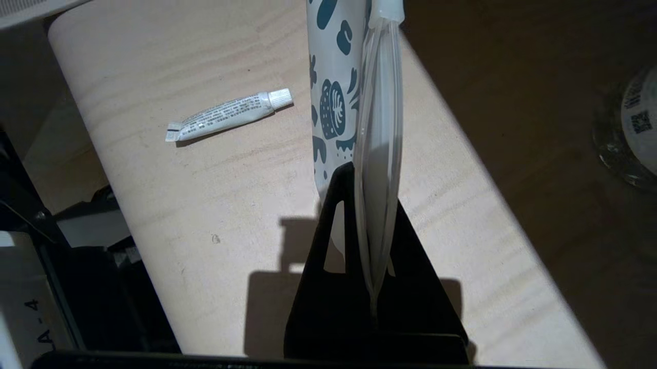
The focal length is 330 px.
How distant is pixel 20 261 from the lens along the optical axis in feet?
0.925

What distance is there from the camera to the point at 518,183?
18.8cm

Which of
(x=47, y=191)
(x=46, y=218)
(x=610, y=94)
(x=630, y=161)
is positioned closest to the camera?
(x=630, y=161)

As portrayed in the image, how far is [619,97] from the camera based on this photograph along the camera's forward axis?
0.174m

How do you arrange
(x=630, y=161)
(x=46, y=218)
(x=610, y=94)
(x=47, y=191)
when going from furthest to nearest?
(x=47, y=191) > (x=46, y=218) > (x=610, y=94) > (x=630, y=161)

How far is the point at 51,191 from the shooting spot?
38.59 inches

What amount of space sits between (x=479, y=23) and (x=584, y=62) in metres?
0.067

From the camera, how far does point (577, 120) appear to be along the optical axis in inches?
7.62

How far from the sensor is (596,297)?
0.178 metres

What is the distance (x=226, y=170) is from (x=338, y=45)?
0.344ft

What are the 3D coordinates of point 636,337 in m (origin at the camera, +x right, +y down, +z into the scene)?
(0.161, 0.081, 0.175)

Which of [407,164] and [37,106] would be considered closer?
[407,164]

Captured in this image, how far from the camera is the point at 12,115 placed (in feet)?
3.295

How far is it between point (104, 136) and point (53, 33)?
3.34 inches

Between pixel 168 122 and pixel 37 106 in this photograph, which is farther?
pixel 37 106

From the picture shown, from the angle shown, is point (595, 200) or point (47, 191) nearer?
point (595, 200)

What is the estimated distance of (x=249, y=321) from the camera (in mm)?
180

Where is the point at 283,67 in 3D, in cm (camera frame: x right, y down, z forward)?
(-3.0, -7.2, 20.1)

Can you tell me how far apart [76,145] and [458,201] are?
118.8cm

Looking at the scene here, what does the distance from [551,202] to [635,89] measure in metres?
0.067

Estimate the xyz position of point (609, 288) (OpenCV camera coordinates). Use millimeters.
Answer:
(150, 56, 179)

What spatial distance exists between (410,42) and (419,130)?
5.6 cm

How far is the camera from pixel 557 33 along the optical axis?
0.663 feet
